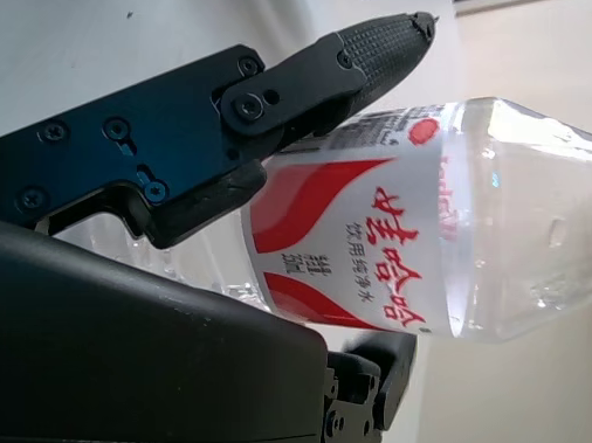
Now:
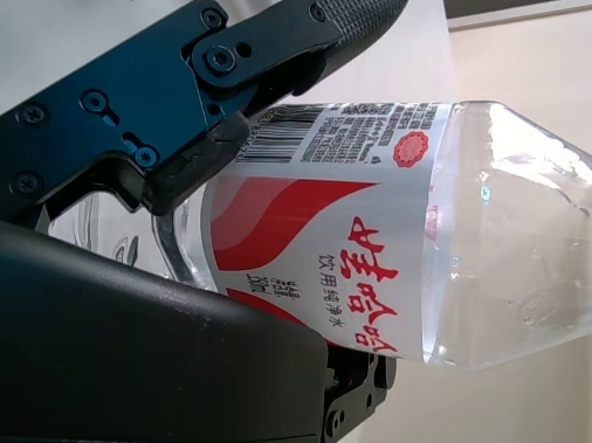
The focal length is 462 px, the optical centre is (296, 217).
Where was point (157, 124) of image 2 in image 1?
moved
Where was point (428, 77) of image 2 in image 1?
[441, 75]
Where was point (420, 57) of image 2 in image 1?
[433, 54]
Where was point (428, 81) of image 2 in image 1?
[441, 79]
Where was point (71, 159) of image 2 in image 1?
on the gripper
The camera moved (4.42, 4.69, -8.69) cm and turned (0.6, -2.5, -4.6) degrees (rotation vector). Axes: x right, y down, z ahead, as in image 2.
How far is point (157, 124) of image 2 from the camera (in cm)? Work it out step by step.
In image 1: it moved, so can't triangulate
Depth ≈ 7.8 cm
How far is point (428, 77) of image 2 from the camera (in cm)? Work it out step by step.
In image 1: (441, 75)
Lens distortion: small
Corrected for the turn = (441, 75) rotated by (-0.6, 2.5, 4.6) degrees = (474, 91)
Shift in x = 474 - 428 = 46 px
Pixels from centre = 474 - 296 = 178 px
Depth = (focal length · move right - pixels from centre · move ahead) / shift = (462 · 4.42 - 178 · (-8.69)) / 46 = (2042.04 - (-1546.82)) / 46 = 3588.86 / 46 = 78.0 cm
